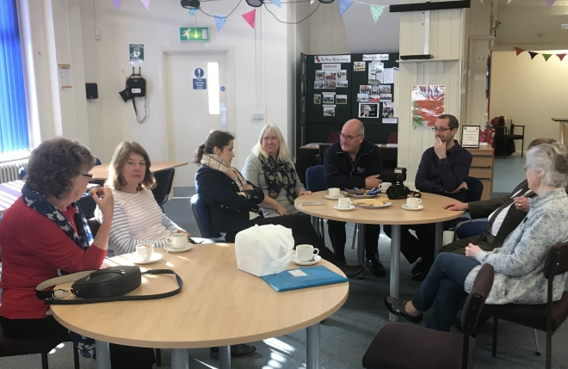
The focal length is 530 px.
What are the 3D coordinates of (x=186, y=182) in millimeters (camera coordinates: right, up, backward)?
(-1452, 24, -7983)

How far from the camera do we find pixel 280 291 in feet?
6.32

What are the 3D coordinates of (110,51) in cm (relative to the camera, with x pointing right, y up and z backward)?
(-247, 190, -771)

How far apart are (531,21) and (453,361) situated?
40.6 ft

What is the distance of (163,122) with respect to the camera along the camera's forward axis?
25.5ft

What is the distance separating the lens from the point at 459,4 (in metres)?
4.95

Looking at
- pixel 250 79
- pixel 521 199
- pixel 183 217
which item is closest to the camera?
pixel 521 199

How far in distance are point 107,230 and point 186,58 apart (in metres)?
5.89

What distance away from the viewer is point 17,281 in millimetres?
2078

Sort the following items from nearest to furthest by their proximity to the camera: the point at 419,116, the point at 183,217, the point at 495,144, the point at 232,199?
the point at 232,199 < the point at 419,116 < the point at 183,217 < the point at 495,144

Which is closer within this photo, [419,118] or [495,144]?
[419,118]

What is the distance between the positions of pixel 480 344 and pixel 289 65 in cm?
542

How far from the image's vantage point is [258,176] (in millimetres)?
4125

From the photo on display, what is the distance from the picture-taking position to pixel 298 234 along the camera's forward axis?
3.54m

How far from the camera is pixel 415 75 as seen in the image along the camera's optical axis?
529 cm

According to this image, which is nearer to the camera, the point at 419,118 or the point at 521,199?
the point at 521,199

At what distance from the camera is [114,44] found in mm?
7715

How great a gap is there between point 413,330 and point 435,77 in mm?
3592

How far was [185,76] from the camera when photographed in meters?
7.76

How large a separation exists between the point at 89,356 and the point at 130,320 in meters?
0.54

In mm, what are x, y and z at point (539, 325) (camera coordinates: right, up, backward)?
(1154, -638, -2373)

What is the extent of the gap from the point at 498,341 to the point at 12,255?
2597 millimetres
